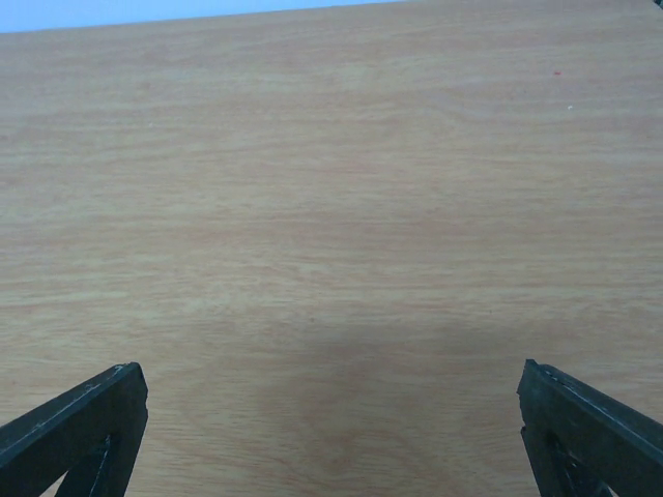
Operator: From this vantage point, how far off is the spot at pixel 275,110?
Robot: around 283 mm
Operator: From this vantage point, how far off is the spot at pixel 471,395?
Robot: around 153 mm
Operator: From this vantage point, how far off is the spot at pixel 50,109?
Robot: around 308 mm
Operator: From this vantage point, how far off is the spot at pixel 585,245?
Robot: around 193 mm
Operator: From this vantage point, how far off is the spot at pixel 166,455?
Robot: around 147 mm
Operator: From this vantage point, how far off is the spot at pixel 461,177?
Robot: around 228 mm
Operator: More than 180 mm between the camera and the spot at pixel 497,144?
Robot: yes
